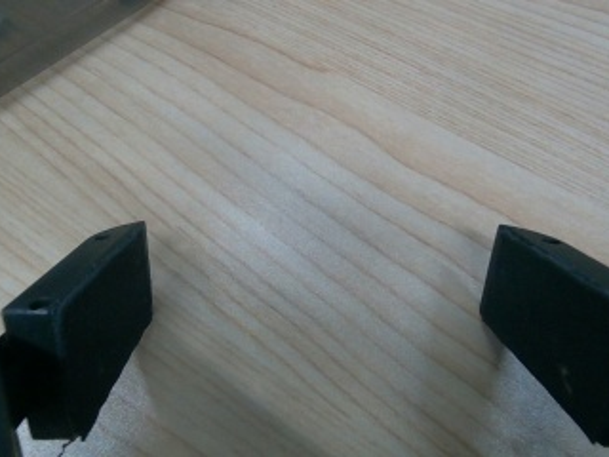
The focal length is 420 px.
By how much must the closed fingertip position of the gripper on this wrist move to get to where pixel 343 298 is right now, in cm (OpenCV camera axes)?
(0.9, 1.1, -0.9)

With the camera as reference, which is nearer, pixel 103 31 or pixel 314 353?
pixel 314 353

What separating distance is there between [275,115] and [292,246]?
0.150 feet

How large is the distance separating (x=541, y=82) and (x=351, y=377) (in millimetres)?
117

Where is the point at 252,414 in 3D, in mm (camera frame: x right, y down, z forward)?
(-12, 41, 90)

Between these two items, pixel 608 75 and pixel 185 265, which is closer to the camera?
pixel 185 265

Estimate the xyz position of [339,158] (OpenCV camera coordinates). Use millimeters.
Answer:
(10, -20, 123)

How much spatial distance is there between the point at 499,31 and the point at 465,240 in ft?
0.292

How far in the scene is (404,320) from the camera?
10.2 centimetres

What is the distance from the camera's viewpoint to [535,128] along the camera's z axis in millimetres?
133

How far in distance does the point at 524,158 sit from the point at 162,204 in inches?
4.17

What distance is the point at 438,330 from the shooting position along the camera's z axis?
0.101 metres

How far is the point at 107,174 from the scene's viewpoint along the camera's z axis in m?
0.116

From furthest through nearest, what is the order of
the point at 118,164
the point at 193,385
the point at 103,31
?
the point at 103,31 > the point at 118,164 > the point at 193,385

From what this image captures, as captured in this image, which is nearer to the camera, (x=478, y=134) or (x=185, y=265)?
(x=185, y=265)

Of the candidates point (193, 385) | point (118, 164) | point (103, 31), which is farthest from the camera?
point (103, 31)

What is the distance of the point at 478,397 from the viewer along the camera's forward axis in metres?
0.095

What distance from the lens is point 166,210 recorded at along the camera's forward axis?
0.112 metres

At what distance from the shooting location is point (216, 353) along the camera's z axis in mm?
95

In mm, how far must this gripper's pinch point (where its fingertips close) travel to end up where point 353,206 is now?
18

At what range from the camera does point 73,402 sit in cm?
6.0

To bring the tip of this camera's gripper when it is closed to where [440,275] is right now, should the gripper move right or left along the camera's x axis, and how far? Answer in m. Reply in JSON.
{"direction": "right", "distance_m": 0.034}

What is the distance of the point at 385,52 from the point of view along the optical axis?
14.5cm

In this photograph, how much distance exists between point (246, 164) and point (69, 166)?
0.052 meters

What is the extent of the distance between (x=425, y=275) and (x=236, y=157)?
0.203 ft

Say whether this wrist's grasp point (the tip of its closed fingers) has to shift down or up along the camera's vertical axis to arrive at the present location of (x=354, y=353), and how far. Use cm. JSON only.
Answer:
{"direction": "down", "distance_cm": 2.3}

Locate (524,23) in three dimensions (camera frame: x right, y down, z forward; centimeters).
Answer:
(8.0, -7.5, 15.6)
